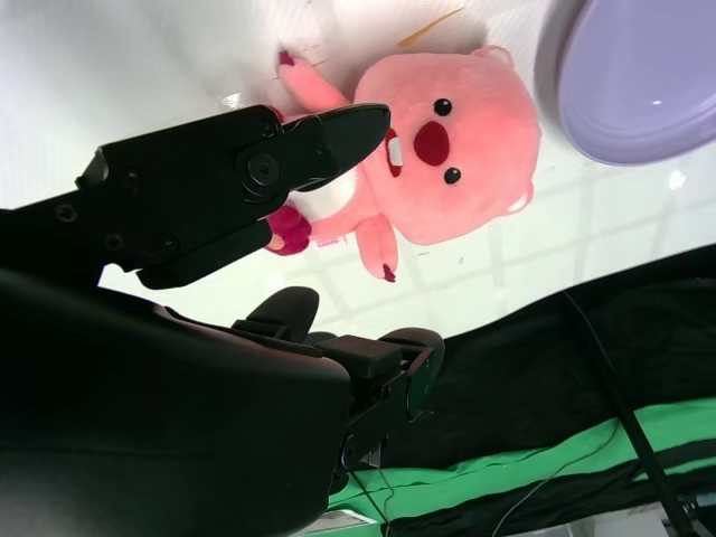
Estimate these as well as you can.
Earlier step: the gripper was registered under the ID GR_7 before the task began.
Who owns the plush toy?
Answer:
I can't tell from the photo who owns the plush toy.
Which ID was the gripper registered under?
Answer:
GR_7
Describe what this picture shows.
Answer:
A pink plush animal lies on a white surface near a light purple dish, with black robot gripper parts in front and black and green material beyond the surface's edge.
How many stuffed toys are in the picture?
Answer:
There is one stuffed toy.
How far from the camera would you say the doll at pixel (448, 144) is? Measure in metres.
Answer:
0.244
